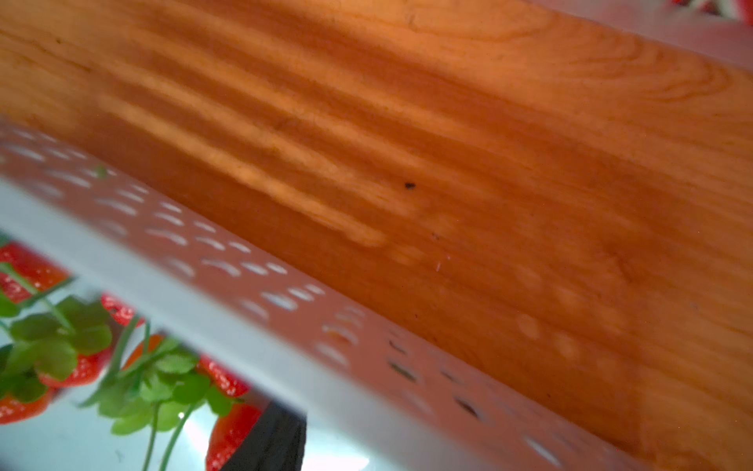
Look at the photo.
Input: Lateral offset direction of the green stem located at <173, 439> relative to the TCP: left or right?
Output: Left
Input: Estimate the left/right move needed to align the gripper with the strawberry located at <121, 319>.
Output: Left: 10.1 centimetres
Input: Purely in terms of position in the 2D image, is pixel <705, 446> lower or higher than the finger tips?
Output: Lower
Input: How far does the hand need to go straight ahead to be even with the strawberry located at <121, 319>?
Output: 1.7 centimetres
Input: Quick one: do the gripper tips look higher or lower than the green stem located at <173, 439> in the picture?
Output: Higher
